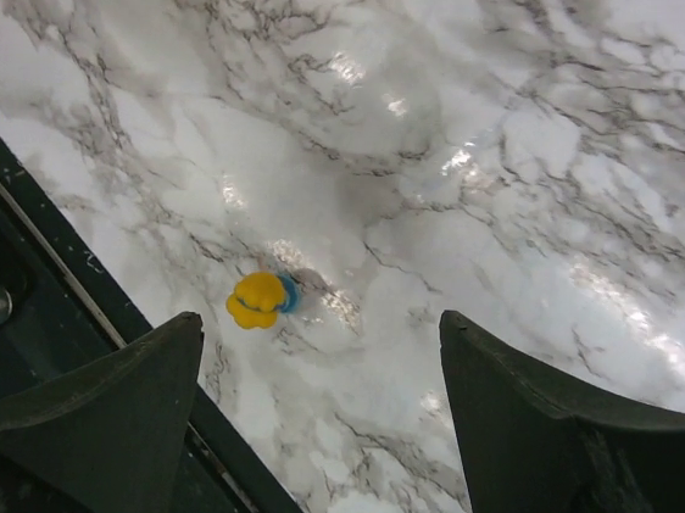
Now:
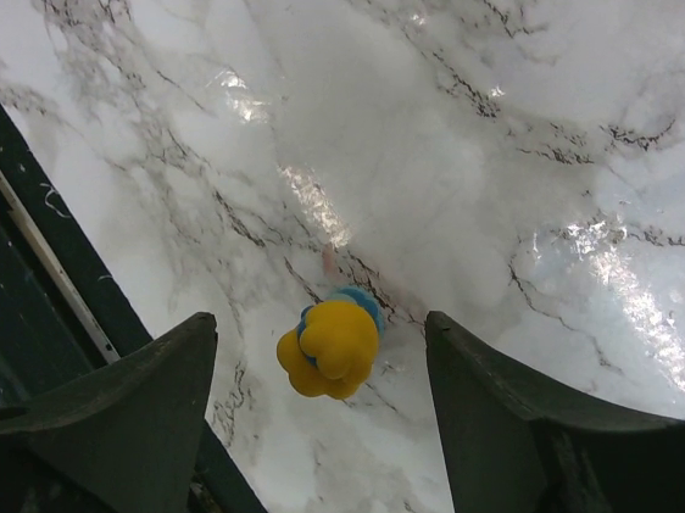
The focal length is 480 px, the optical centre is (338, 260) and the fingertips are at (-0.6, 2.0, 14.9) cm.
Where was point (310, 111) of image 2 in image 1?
[238, 176]
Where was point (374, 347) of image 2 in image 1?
[280, 293]
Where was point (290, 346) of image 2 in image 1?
[232, 300]
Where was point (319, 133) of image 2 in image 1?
[245, 187]
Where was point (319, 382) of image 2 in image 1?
[249, 314]
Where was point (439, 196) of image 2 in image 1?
[316, 209]
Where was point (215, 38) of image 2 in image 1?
[179, 146]
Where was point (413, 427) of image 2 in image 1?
[330, 358]
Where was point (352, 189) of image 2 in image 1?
[268, 216]
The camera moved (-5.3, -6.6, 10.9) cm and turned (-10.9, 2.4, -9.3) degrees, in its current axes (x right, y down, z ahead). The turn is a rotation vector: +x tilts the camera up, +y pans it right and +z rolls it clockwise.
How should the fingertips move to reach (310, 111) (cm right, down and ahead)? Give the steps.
Match in image 1: (238, 176)
Lens distortion: small
With the camera's turn undone = (238, 176) rotated by (10.9, -2.4, 9.3) degrees = (234, 58)
Parallax in x = 234 - 310 = -76 px
Pixels from centre = 234 - 338 = -104 px
Depth = (focal length * move right - pixels from centre * move ahead) / parallax = (480 * (-5.3) - (-104) * 10.9) / (-76) = (-2544 - (-1133.6)) / (-76) = -1410.4 / (-76) = 18.6 cm
Right of the camera = (x - centre x) * depth / focal length = (310 - 338) * 18.6 / 480 = -1.1 cm
Down from the camera = (y - centre y) * depth / focal length = (111 - 260) * 18.6 / 480 = -5.8 cm
Offset = (right, down, depth) - fingertips = (-1.1, -5.8, 18.6) - (-0.6, 2.0, 14.9) = (-0.5, -7.8, 3.7) cm
Would the fingertips close on that exact spot? no
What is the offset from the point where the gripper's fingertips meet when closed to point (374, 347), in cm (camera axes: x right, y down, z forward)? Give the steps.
Match in image 1: (280, 293)
Lens distortion: small
With the camera's turn undone = (280, 293) rotated by (10.9, -2.4, 9.3) degrees = (262, 190)
Parallax in y = 190 - 347 = -157 px
Pixels from centre = 190 - 260 = -70 px
Depth = (focal length * move down - pixels from centre * move ahead) / parallax = (480 * (-6.6) - (-70) * 10.9) / (-157) = (-3168 - (-763)) / (-157) = -2405 / (-157) = 15.3 cm
Right of the camera = (x - centre x) * depth / focal length = (374 - 338) * 15.3 / 480 = 1.1 cm
Down from the camera = (y - centre y) * depth / focal length = (347 - 260) * 15.3 / 480 = 2.8 cm
Offset = (right, down, depth) - fingertips = (1.1, 2.8, 15.3) - (-0.6, 2.0, 14.9) = (1.7, 0.8, 0.4) cm
Would the fingertips close on that exact spot? yes
